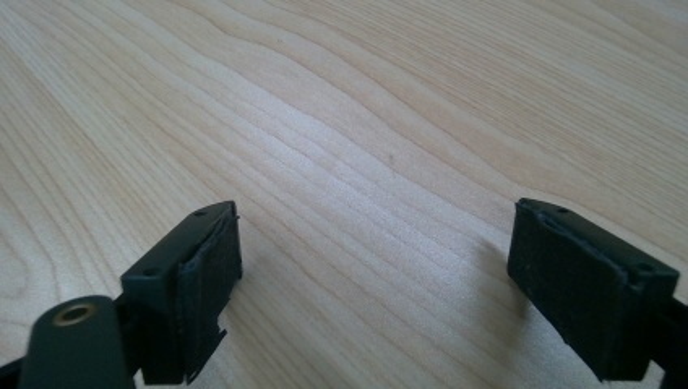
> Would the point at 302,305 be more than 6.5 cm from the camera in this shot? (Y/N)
Y
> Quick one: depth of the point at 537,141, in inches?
about 5 in
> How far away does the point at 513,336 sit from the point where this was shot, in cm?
about 9 cm
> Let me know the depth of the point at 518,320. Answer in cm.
about 10 cm
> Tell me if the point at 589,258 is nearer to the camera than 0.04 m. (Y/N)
N
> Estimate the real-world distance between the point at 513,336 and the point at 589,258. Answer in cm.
about 4 cm
